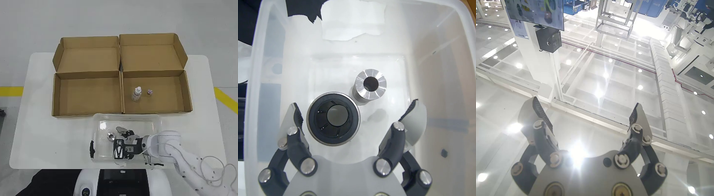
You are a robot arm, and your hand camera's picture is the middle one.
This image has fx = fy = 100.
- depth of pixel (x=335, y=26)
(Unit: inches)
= 5
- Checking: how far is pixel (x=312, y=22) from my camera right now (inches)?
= 4
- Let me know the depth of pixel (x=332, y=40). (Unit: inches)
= 5
